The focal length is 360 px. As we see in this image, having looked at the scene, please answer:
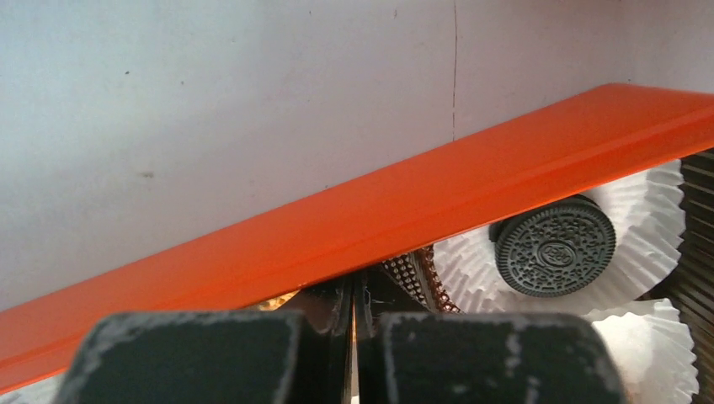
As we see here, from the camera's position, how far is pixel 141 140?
136 mm

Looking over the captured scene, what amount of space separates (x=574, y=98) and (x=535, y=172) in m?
0.060

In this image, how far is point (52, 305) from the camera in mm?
144

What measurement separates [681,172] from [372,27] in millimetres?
127

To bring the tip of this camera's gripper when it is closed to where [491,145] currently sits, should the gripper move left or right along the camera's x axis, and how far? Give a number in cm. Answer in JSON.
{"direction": "right", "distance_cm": 4.7}

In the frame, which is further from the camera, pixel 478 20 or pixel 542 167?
pixel 478 20

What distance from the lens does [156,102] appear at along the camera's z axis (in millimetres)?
131

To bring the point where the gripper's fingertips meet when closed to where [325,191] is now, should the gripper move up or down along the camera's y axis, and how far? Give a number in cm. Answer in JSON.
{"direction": "up", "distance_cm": 2.3}

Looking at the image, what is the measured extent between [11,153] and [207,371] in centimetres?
16.3

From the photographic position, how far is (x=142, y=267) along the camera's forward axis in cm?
14.7

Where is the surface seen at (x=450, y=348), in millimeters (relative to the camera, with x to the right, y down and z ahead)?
(8, 13, 31)

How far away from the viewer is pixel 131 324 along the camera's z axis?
0.033m

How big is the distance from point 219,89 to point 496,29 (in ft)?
0.330

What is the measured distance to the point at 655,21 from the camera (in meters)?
0.126

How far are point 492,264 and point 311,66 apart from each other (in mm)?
108

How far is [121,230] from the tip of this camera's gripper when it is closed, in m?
0.098

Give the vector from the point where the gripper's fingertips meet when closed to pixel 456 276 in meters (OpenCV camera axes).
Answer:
(0.043, 0.013, 0.005)

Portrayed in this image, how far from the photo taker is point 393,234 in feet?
0.314

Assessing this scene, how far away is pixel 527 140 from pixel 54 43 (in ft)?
0.531

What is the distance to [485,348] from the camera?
0.103 feet

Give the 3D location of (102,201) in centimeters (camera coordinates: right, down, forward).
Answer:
(-10.4, -0.1, 14.5)

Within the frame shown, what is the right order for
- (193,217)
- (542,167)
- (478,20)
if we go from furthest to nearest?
(193,217) → (478,20) → (542,167)

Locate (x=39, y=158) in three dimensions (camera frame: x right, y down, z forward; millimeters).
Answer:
(-122, -17, 137)

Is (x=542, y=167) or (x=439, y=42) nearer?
(x=542, y=167)

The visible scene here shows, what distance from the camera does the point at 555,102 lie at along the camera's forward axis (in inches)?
5.35

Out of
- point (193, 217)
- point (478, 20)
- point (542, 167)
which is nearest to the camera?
point (542, 167)
